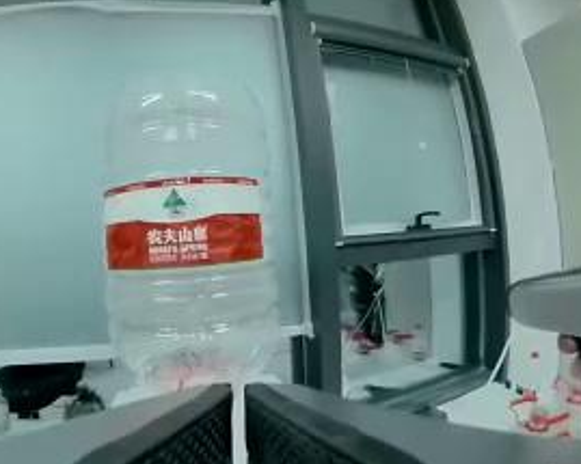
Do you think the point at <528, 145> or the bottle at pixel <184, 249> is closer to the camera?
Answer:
bottle at pixel <184, 249>
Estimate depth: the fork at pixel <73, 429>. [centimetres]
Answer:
not in this picture
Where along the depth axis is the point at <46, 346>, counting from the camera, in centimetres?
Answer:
77
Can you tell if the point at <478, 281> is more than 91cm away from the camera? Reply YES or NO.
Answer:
YES
